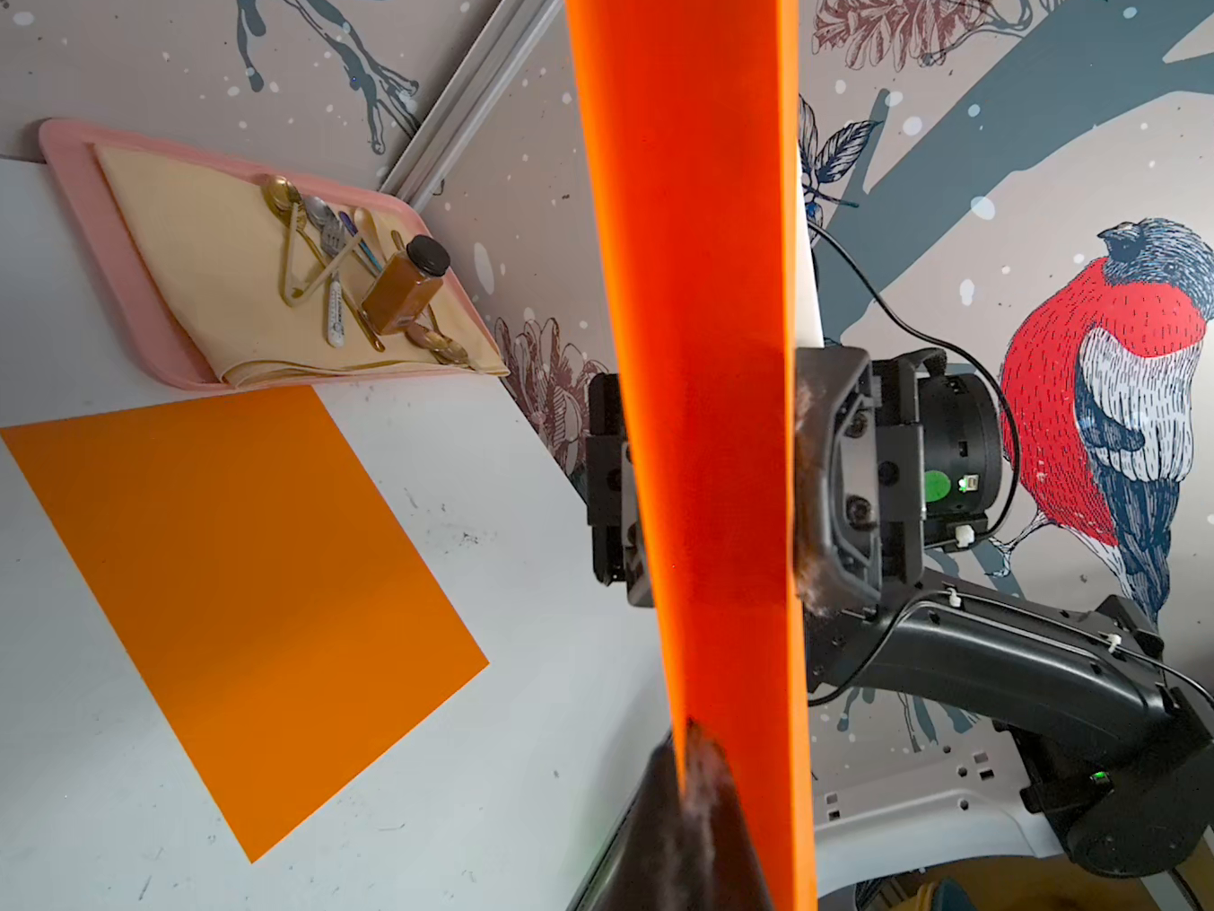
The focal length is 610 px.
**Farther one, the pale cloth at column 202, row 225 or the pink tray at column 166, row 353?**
pale cloth

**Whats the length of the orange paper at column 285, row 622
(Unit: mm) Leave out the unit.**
291

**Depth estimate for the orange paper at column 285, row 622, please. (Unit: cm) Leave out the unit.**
43.3

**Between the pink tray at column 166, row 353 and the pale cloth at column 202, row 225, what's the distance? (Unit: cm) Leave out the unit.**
15.3

